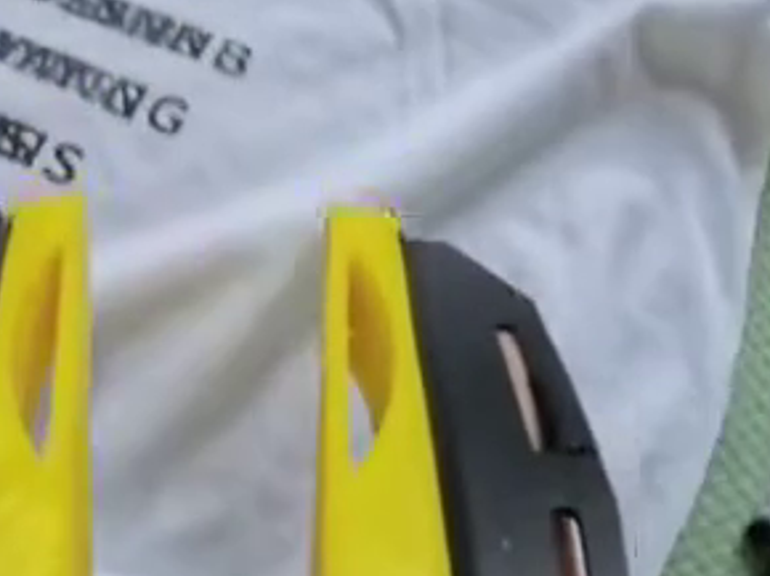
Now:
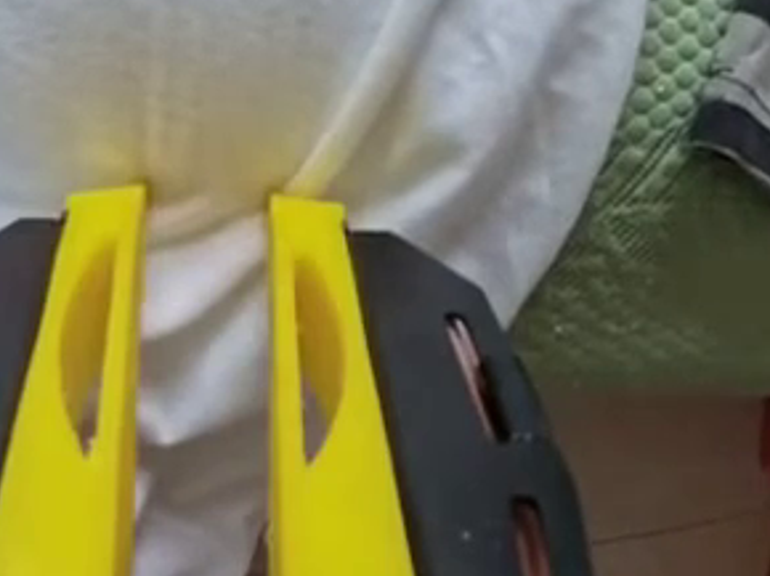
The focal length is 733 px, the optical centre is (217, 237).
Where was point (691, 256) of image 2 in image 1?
out of view
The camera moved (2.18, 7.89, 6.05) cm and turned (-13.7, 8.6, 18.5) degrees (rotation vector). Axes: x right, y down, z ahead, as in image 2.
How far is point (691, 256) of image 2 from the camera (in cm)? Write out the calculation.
Same point in image 1: out of view, so can't triangulate
Estimated depth: about 17.1 cm
